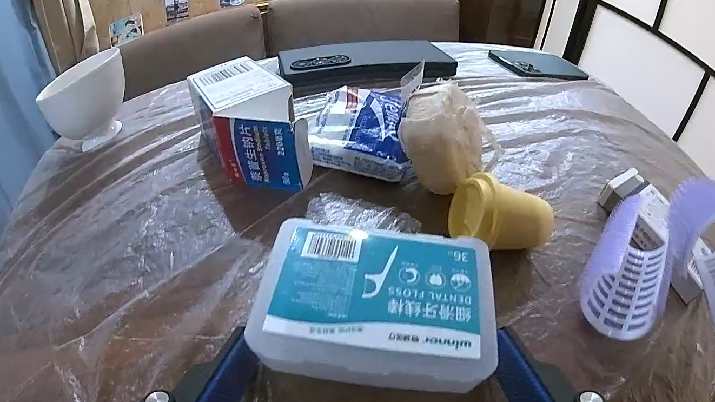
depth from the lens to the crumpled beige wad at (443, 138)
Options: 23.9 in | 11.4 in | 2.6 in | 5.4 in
5.4 in

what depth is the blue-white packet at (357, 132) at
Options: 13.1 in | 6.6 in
6.6 in

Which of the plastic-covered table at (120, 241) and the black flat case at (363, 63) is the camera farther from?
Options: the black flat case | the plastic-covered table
the black flat case

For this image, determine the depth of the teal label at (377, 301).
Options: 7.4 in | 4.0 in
4.0 in

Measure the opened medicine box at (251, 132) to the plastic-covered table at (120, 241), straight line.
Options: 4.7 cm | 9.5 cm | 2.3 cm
9.5 cm

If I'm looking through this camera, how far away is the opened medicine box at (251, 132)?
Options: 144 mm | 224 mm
144 mm

